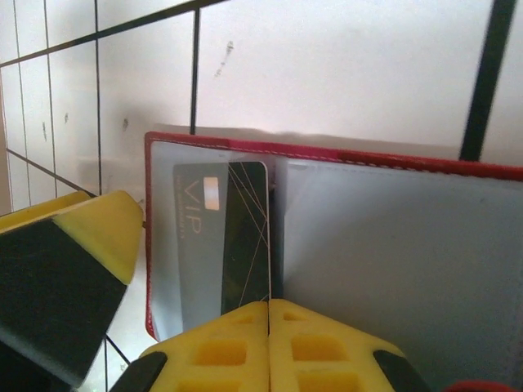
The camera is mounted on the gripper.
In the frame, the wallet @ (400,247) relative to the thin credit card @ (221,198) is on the right.
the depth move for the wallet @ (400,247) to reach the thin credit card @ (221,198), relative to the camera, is farther
